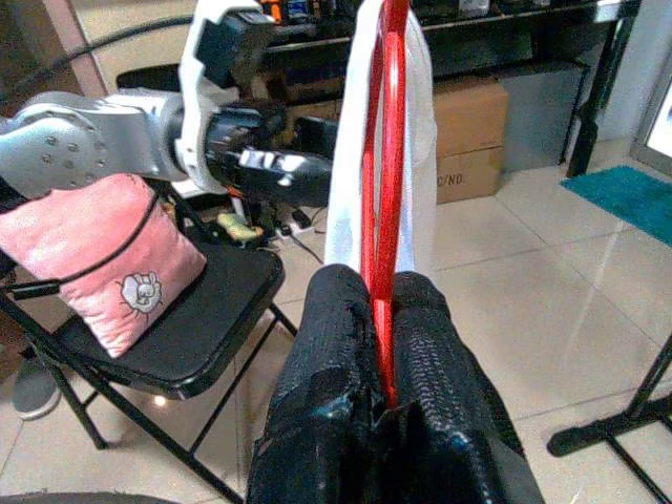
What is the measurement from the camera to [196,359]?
0.762 meters

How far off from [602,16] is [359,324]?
5.622ft

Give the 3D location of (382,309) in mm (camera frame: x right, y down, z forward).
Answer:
(9, 12, 79)

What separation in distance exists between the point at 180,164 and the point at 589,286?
4.112ft

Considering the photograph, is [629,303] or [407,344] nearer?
[407,344]

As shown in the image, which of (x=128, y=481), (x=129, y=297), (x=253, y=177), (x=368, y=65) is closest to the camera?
(x=368, y=65)

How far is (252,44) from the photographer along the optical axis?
0.808 ft

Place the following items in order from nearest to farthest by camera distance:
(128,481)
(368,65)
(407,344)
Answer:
(407,344) < (368,65) < (128,481)

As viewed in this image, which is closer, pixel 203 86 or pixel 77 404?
pixel 203 86

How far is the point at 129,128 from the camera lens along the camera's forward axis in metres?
0.272

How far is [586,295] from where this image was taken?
3.873 feet

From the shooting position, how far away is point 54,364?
2.816 feet

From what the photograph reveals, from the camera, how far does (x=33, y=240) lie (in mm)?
696

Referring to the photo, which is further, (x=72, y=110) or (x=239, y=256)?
(x=239, y=256)

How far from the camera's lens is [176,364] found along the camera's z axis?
2.480ft

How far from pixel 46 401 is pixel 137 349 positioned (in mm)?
608

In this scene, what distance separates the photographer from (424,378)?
63 mm

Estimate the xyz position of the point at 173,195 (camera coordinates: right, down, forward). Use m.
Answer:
(-0.386, -0.122, 1.009)

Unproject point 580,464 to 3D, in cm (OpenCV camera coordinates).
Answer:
(48.9, 43.7, 84.7)

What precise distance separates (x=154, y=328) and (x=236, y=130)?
27.05 inches

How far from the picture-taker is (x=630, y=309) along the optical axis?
112.7 cm

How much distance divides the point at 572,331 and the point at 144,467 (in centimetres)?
111.4

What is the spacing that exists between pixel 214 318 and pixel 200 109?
646 millimetres
